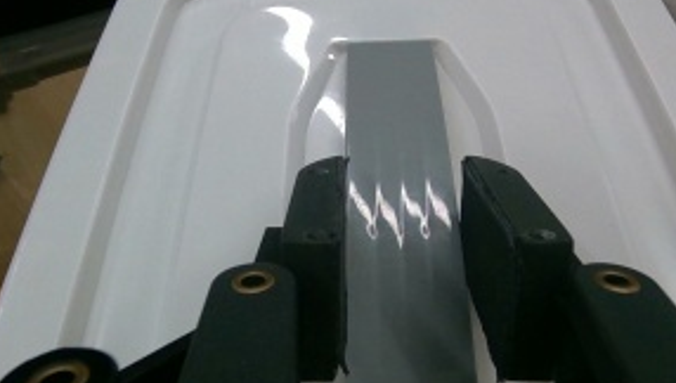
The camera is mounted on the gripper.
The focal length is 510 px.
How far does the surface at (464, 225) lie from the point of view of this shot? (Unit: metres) 0.097 metres.
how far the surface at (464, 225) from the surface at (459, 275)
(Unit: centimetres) 0.9 centimetres.
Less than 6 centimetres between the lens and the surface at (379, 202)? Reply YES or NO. NO.
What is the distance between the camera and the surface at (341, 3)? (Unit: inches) 6.6 inches.
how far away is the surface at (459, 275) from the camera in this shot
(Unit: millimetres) 96 millimetres.
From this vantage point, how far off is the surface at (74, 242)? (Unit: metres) 0.102 metres.
